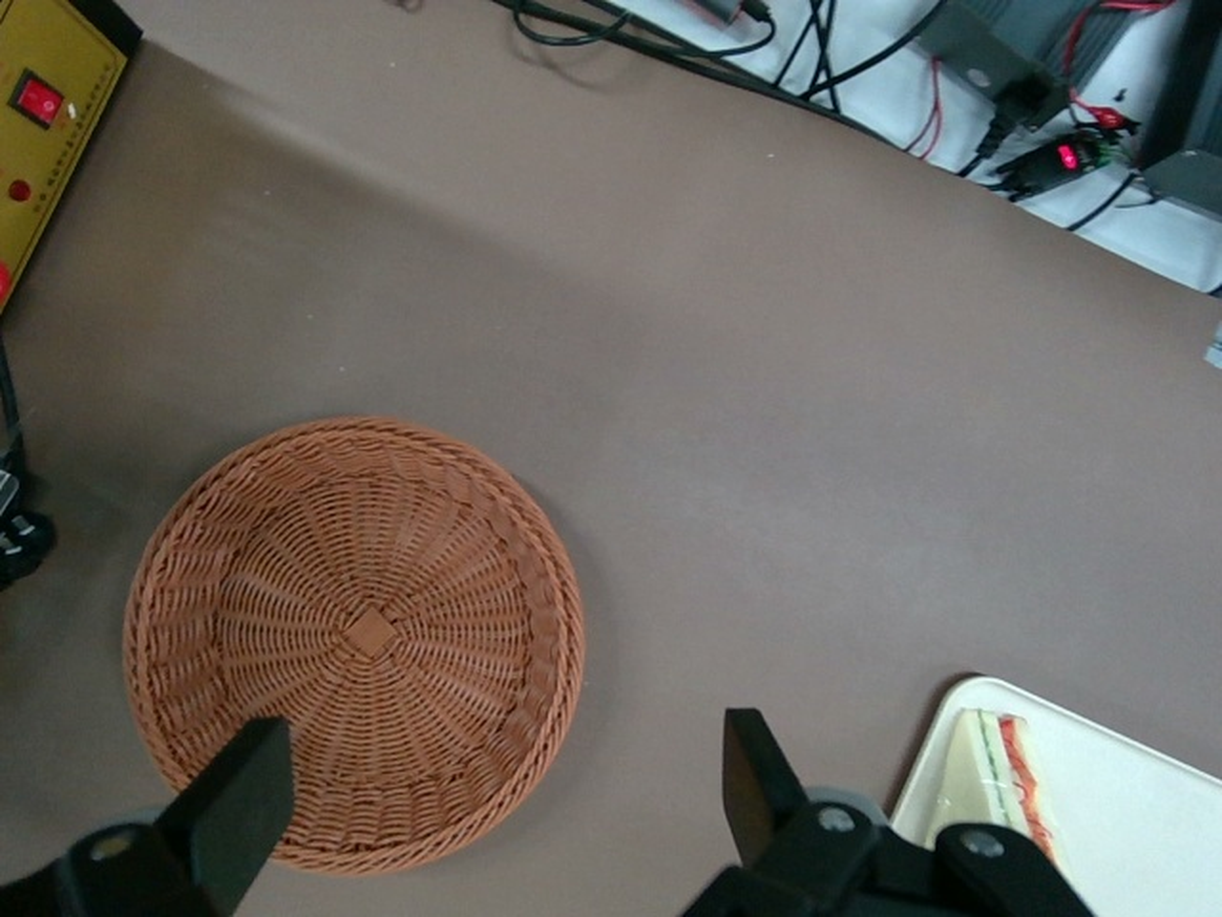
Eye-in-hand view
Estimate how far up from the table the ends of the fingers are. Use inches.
14.7 in

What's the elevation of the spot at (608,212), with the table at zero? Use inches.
0.0 in

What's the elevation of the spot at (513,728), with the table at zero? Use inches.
1.1 in

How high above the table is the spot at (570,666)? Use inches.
2.0 in

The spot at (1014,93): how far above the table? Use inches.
1.3 in

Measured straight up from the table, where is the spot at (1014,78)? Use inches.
1.6 in

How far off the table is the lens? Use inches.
21.2 in

